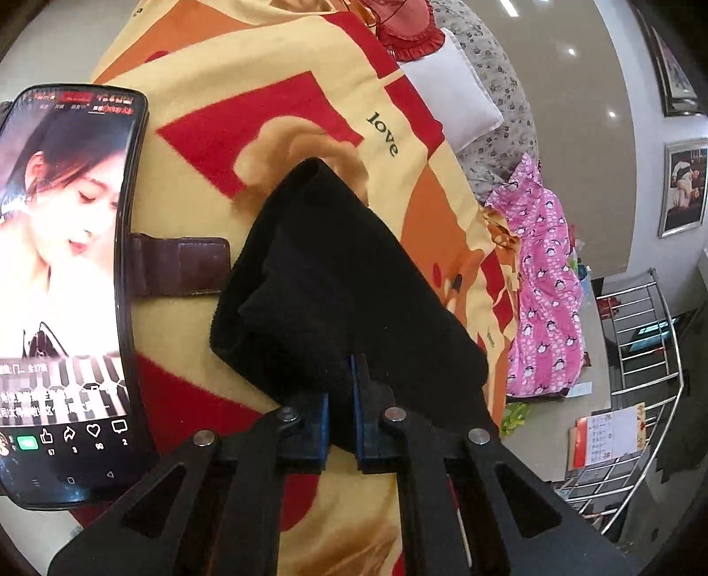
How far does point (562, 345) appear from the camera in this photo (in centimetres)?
81.1

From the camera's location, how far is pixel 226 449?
0.213 ft

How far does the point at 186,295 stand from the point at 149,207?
41mm

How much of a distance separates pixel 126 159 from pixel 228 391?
0.103 m

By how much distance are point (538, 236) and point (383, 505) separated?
56.24 inches

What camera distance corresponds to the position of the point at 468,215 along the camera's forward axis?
384 millimetres

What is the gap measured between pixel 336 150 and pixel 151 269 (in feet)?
0.542

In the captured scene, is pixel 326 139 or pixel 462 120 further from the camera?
pixel 462 120

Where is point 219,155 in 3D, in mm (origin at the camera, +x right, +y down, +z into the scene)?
(-61, -68, 117)

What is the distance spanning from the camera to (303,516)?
0.110m

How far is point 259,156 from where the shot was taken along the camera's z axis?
138mm

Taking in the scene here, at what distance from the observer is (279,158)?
15.0 centimetres

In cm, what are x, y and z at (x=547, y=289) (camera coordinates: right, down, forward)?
(93.1, -0.3, 96.5)

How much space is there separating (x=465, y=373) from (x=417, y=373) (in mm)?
82

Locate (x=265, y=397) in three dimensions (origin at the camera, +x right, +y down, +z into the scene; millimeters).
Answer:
(-34, 49, 115)

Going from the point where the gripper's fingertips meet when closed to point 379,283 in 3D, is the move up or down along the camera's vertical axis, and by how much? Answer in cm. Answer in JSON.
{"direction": "up", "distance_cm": 3.9}

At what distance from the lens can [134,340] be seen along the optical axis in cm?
7.7

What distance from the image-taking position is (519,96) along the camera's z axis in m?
0.677

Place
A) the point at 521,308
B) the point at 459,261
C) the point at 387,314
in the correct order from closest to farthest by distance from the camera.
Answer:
1. the point at 387,314
2. the point at 459,261
3. the point at 521,308

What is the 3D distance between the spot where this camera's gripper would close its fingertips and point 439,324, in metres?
0.114

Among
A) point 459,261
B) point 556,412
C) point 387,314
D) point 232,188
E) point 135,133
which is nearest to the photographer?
point 135,133

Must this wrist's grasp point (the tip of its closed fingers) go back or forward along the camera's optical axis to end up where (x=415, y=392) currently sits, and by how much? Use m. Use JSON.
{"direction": "forward", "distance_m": 0.056}

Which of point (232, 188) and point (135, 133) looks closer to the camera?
point (135, 133)

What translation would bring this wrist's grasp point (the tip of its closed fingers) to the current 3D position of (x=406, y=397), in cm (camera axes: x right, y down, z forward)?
(4.8, 4.2, 4.9)

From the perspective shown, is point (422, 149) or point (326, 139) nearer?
point (326, 139)

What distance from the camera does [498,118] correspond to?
71.2 centimetres

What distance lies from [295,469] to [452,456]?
0.149 feet
